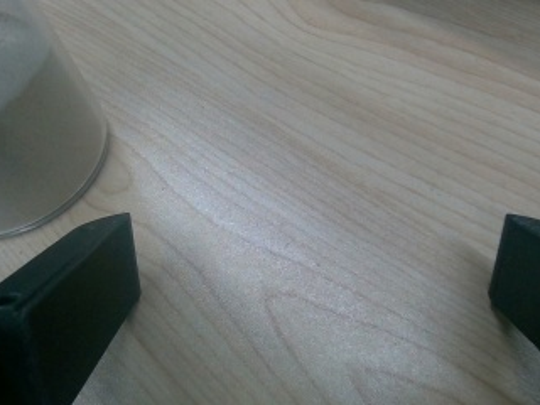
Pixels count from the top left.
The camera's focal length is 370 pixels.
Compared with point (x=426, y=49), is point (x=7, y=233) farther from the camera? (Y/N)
N
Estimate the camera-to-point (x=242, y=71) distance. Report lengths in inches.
5.0
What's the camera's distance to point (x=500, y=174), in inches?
4.1
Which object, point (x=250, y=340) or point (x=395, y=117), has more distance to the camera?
point (x=395, y=117)
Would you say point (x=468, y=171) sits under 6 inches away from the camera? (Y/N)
Y
